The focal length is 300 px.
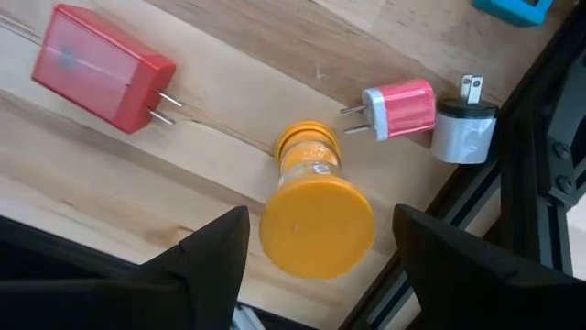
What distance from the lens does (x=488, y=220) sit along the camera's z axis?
0.694 ft

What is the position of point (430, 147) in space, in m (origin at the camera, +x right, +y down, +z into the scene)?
(0.091, -0.012, 0.203)

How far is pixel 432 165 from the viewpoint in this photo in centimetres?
20.8

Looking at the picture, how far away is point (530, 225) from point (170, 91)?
0.212 meters

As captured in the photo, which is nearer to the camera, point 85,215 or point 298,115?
point 298,115

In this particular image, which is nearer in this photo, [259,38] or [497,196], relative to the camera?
[259,38]

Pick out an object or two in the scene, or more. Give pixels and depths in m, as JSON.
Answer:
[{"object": "orange-capped hourglass", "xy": [316, 218], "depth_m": 0.103}, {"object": "red charger", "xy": [102, 77], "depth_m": 0.155}, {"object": "black frame rail", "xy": [540, 137], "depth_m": 0.159}, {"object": "grey plug", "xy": [464, 134], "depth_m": 0.169}, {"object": "pink plug", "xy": [400, 109], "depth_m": 0.164}]

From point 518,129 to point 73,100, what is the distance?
9.98 inches

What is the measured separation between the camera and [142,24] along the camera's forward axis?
0.563 ft

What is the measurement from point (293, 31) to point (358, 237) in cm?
12.8

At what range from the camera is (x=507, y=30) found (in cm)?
17.7

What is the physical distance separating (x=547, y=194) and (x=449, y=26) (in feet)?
0.353

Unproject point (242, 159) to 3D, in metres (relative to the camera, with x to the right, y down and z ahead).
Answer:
(-0.039, -0.003, 0.204)

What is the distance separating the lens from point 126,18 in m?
0.170

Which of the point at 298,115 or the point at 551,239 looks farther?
the point at 298,115

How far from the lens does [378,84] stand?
188 mm

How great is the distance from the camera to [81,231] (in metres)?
0.223

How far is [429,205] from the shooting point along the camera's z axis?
0.719 ft
